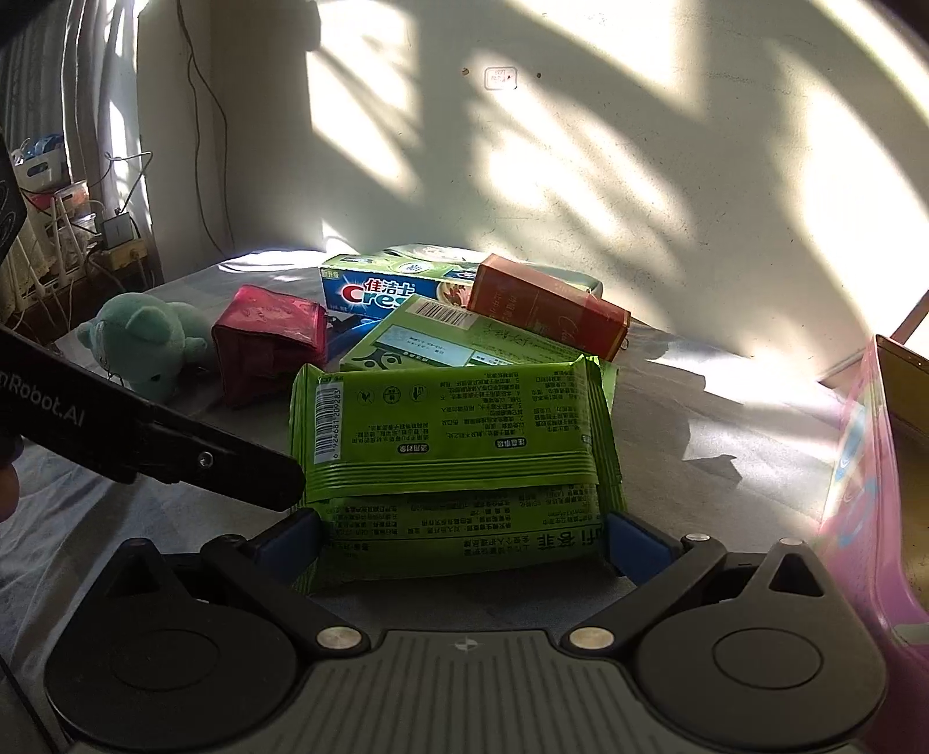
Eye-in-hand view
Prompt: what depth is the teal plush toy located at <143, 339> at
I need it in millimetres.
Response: 192 mm

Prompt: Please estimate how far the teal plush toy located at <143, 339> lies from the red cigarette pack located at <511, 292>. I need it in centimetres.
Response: 21.3 cm

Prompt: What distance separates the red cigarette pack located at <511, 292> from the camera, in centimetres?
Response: 22.8 cm

